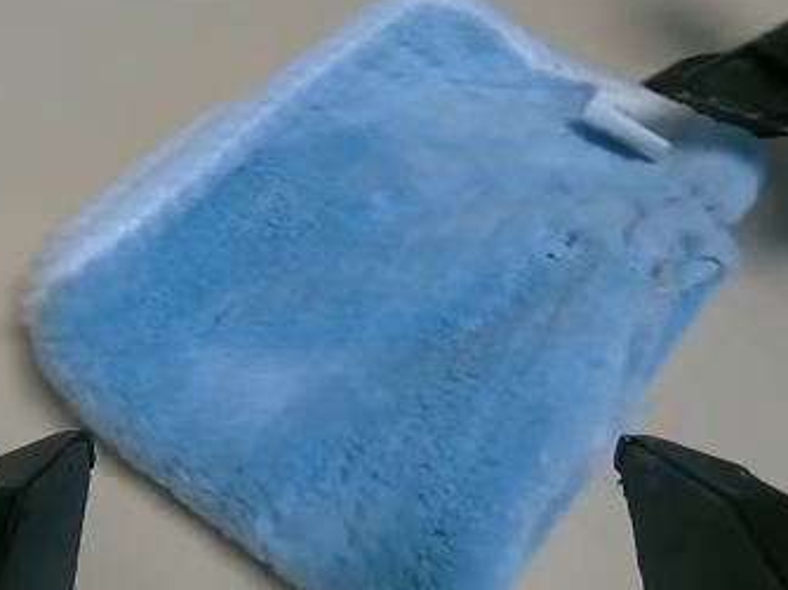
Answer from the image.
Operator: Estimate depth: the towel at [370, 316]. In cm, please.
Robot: 20.7
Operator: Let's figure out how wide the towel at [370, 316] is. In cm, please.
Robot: 12.1
